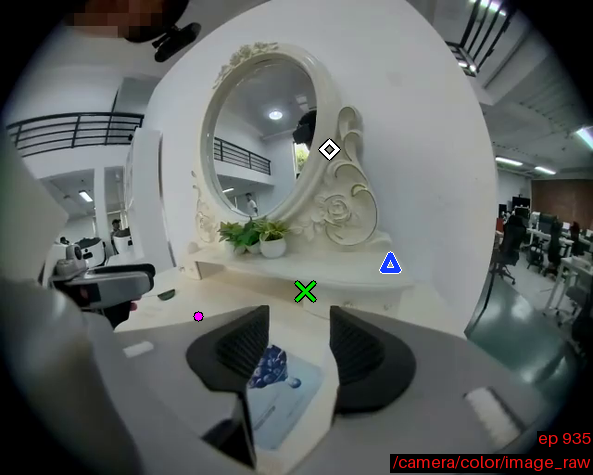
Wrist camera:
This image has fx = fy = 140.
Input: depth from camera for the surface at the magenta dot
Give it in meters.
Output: ~0.252 m
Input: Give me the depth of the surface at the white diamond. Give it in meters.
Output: ~0.269 m
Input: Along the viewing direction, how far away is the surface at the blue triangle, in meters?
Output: ~0.235 m
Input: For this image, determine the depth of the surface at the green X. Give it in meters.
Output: ~0.249 m
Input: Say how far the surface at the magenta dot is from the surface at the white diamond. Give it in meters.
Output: ~0.468 m
